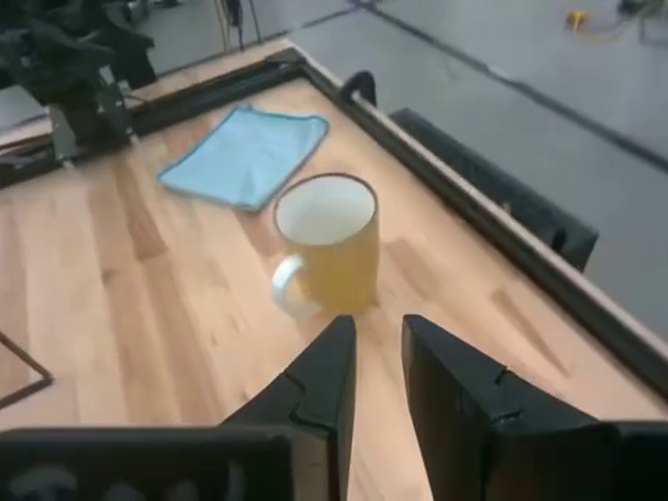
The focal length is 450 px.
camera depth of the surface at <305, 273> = 15.8 inches
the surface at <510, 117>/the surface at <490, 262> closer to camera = The surface at <490, 262>
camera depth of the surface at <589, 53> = 93.0 inches
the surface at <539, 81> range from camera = 88.2 inches
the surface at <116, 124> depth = 28.3 inches
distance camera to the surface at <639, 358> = 15.0 inches
